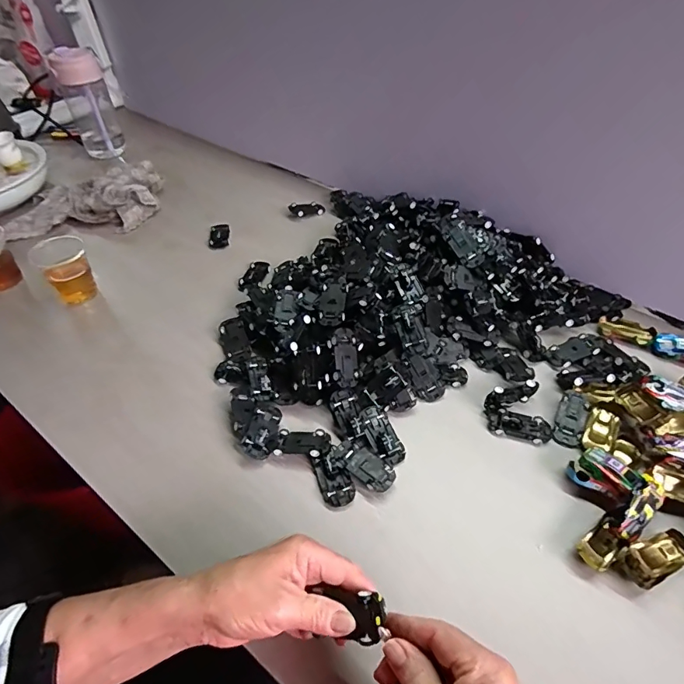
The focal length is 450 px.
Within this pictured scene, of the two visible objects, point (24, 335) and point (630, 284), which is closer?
point (24, 335)

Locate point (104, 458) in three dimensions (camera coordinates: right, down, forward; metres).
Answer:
(-0.252, 0.124, 0.473)

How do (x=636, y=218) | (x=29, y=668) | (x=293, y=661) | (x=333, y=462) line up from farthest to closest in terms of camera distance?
(x=636, y=218) → (x=333, y=462) → (x=293, y=661) → (x=29, y=668)

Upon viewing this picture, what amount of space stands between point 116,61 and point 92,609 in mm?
1145

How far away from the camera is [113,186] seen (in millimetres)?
751

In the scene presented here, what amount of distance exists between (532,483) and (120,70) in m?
1.202

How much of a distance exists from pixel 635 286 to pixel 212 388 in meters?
1.003

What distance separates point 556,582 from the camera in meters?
0.380

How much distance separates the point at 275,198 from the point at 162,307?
0.923ft

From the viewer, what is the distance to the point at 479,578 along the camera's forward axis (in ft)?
1.280

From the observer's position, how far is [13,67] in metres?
1.052

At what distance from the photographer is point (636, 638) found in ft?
1.151

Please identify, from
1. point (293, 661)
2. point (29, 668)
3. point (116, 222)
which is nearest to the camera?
point (29, 668)

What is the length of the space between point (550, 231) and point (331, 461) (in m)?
0.907

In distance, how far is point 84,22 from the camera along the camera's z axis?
3.096 feet

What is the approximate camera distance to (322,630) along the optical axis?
0.973 ft

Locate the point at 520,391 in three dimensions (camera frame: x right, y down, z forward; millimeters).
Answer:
(196, 54, 486)

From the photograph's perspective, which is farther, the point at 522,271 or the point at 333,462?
the point at 522,271

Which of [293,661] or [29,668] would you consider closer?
[29,668]

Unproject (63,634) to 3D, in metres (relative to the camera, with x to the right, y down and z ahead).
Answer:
(-0.181, 0.191, 0.289)

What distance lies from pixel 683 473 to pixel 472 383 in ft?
0.706

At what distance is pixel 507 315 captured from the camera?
55.7cm

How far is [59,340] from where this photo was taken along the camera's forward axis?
1.981 feet
